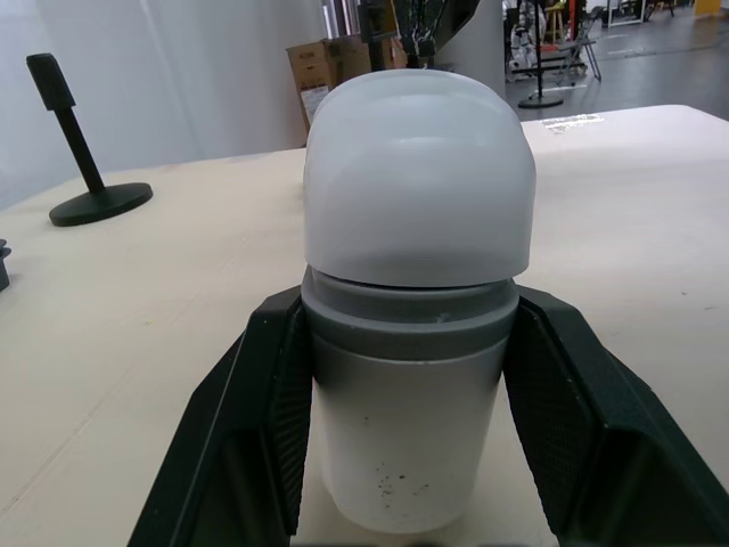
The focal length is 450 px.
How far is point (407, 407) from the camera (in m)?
0.080
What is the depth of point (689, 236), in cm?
24.0
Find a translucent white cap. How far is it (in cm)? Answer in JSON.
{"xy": [418, 173], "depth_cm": 6.8}
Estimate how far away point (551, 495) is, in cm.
7.1
